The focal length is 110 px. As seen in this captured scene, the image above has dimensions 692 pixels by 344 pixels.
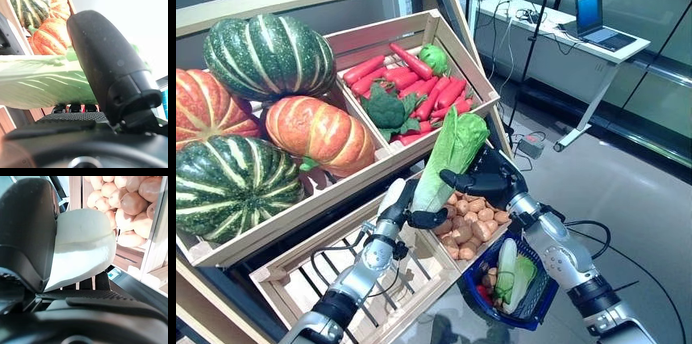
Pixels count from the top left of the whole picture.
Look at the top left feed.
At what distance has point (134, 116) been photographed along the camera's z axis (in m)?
0.060

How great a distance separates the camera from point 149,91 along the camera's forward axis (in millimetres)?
55

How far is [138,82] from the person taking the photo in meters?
0.056

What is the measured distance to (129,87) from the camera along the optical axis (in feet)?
0.179

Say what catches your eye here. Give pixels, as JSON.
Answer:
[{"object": "lettuce", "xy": [29, 82]}]

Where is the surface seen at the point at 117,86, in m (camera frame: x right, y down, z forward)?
(0.018, 0.001, 0.057)

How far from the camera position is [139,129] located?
0.059 metres

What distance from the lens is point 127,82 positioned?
0.181 ft

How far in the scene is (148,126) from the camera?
0.058 metres

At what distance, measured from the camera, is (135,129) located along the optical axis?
0.058 m
